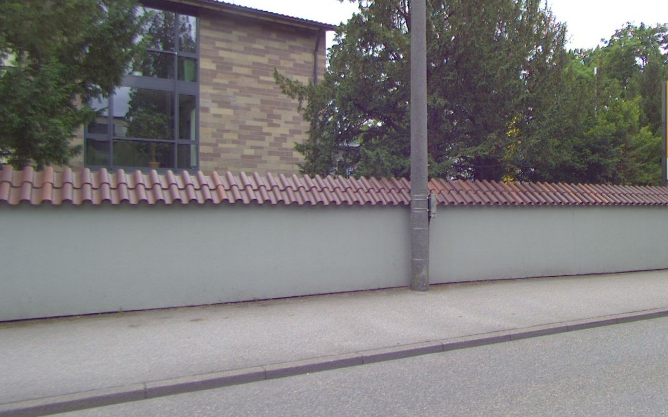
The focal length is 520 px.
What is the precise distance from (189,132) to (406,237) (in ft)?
42.3

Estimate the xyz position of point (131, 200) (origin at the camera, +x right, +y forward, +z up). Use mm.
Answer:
(-2698, 7359, 107)

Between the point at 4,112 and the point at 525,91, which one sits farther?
the point at 525,91

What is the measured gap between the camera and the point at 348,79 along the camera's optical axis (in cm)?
1076

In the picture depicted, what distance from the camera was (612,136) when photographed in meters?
12.8

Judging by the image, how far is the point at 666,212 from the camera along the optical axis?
1240 cm

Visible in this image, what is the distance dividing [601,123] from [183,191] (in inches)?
428

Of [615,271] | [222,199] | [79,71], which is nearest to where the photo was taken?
[222,199]

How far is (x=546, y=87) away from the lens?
1255 centimetres

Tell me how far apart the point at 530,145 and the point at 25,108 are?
9343 mm

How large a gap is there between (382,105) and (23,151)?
262 inches

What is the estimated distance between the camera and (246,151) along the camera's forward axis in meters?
20.0

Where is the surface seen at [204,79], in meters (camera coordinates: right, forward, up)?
(-4.60, 19.27, 4.45)

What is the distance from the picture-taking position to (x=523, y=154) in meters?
11.4

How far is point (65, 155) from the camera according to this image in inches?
366

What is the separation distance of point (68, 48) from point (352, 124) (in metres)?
6.13

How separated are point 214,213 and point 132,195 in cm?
111

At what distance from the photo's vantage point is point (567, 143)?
12.2 meters

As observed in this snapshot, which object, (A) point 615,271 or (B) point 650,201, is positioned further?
(B) point 650,201

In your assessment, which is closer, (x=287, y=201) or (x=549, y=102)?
(x=287, y=201)

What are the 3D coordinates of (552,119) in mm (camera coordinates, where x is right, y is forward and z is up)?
(5035, 11507, 1962)

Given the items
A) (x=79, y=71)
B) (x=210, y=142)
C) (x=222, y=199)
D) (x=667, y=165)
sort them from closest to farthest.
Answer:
(x=222, y=199)
(x=79, y=71)
(x=667, y=165)
(x=210, y=142)

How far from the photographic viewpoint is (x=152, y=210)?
7.55m
